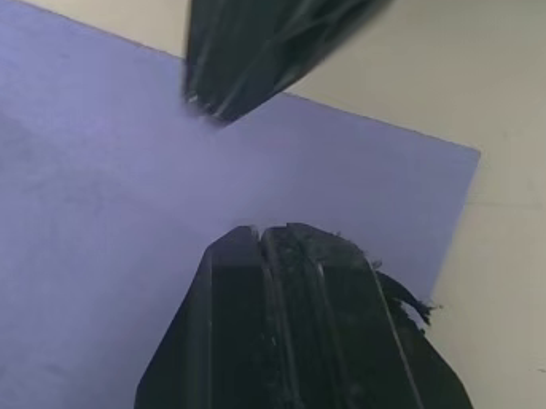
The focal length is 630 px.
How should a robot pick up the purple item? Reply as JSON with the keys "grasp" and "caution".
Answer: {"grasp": "pinch it gently by an edge or corner", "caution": "avoid pressing hard into the surface below or crumpling it"}
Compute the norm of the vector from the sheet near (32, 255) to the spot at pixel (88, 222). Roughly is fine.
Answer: 1 centimeter
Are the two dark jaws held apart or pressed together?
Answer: The two dark jaws are held apart.
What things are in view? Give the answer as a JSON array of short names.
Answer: ["purple sheet", "cream surface", "black gripper jaws"]
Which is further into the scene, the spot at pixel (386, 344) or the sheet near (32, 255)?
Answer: The sheet near (32, 255)
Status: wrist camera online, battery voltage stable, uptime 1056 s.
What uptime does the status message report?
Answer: The reported uptime is 1056 s.
